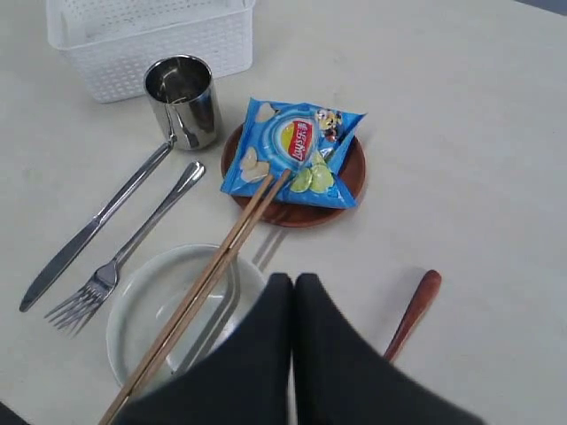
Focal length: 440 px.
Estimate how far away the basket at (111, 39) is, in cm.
47.2
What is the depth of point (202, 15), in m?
0.596
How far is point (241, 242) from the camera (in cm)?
36.4
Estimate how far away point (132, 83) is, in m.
0.507
